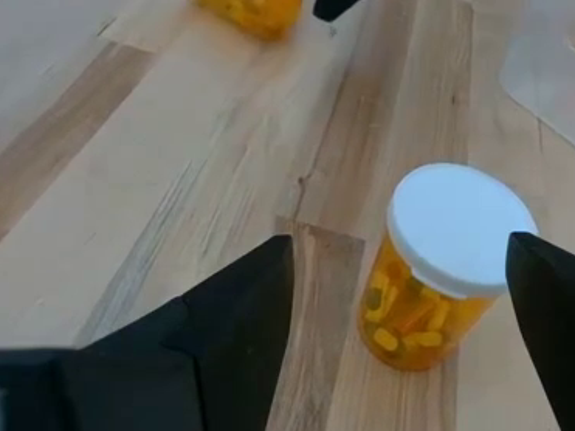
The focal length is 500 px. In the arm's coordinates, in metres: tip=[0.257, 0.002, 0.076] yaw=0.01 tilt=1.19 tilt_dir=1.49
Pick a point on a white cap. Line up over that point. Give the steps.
White cap: at (457, 211)
Spot straight below the gripper: (328, 420)
Offset right in the image: about 0.025 m
Offset up in the image: about 0.038 m
Image right, in the arm's axes = (cos(yaw), sin(yaw)) = (cos(0.01), sin(0.01)) = (1.000, 0.010)
Image up, in the arm's axes = (-sin(yaw), cos(yaw)) = (-0.010, 1.000)
Move = offset right * image right + offset up * image up = 0.025 * (1.000, 0.010) + 0.038 * (-0.010, 1.000) = (0.025, 0.038) m
Target = tip + move = (0.257, 0.002) + (0.025, 0.038) = (0.282, 0.040) m
Length of the move = sqrt(0.025^2 + 0.038^2) = 0.045 m
Lined up to begin with (within 0.02 m)? 0.045 >= 0.02, so no
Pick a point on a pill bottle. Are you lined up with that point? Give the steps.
Pill bottle: at (437, 282)
Spot straight below the gripper: (328, 420)
Offset right in the image: about 0.018 m
Offset up in the image: about 0.016 m
Image right, in the arm's axes = (cos(yaw), sin(yaw)) = (cos(0.01), sin(0.01)) = (1.000, 0.010)
Image up, in the arm's axes = (-sin(yaw), cos(yaw)) = (-0.010, 1.000)
Move = offset right * image right + offset up * image up = 0.018 * (1.000, 0.010) + 0.016 * (-0.010, 1.000) = (0.018, 0.016) m
Target = tip + move = (0.257, 0.002) + (0.018, 0.016) = (0.275, 0.018) m
Length of the move = sqrt(0.018^2 + 0.016^2) = 0.024 m
Lined up (within 0.02 m)? 0.024 >= 0.02, so no
